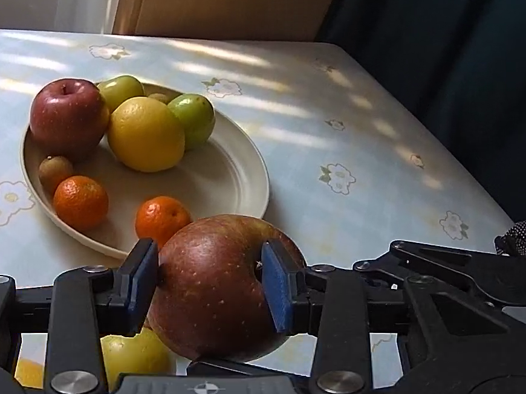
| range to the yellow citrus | 0.331 metres. |
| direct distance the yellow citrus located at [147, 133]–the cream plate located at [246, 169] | 0.098 metres. |
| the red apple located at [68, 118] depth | 0.306 metres. |
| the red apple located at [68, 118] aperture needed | 0.059 metres. |
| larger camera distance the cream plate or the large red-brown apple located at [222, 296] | The cream plate. |
